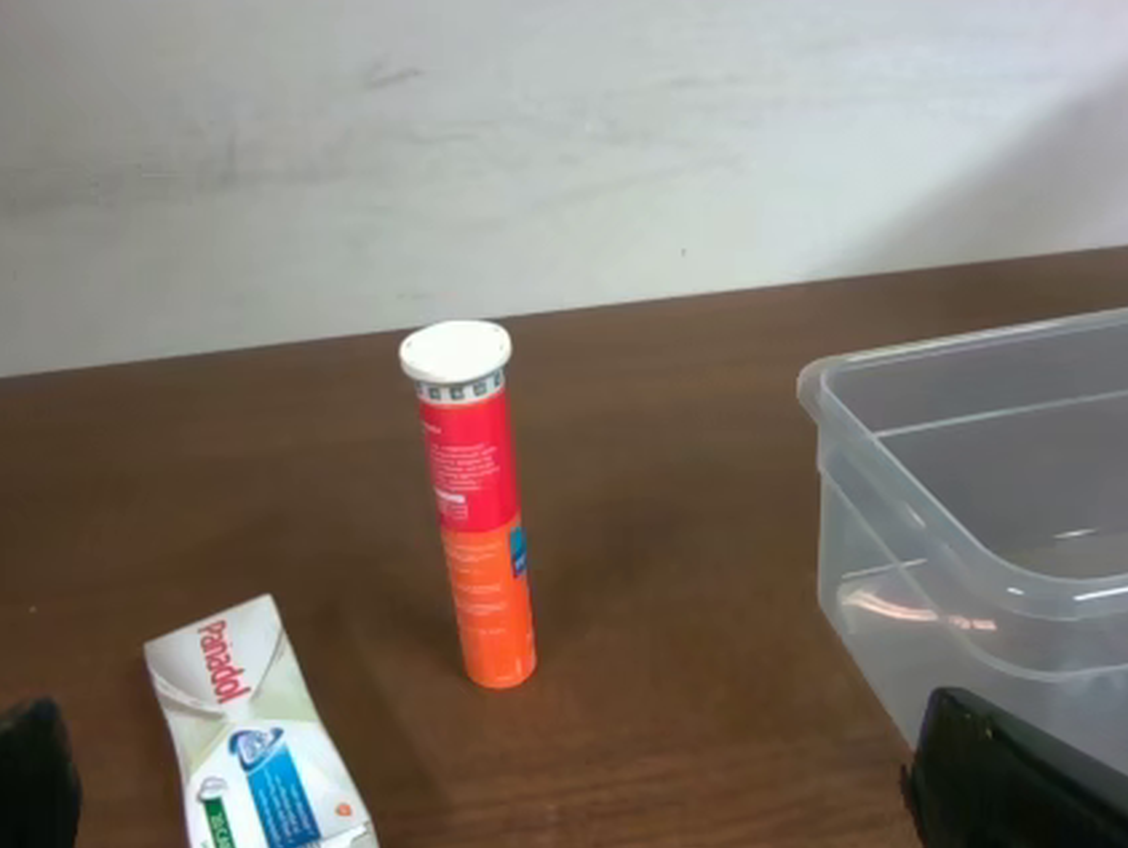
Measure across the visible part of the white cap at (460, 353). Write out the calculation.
Physical size ≈ 3.4 cm
Edges: (399, 353), (509, 353)
Size in pixels = 509 - 399 = 110 px
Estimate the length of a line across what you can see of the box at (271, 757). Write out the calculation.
Physical size ≈ 4.6 cm
Edges: (182, 787), (329, 738)
Size in pixels = √((329 - 182)² + (787 - 738)²) = 155 px
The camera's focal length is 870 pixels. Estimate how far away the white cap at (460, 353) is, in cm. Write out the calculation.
Distance = focal length × physical size / size in pixels = 870 × 3.4 / 110 = 26.9 cm
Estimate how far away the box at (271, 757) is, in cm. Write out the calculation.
Distance = focal length × physical size / size in pixels = 870 × 4.6 / 155 = 25.8 cm
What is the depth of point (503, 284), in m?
0.63
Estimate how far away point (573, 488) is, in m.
0.44
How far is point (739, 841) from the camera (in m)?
0.26
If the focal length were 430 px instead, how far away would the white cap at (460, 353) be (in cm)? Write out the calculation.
Distance = focal length × physical size / size in pixels = 430 × 3.4 / 110 = 13.3 cm
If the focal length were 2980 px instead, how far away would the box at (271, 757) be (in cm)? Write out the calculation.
Distance = focal length × physical size / size in pixels = 2980 × 4.6 / 155 = 88.4 cm
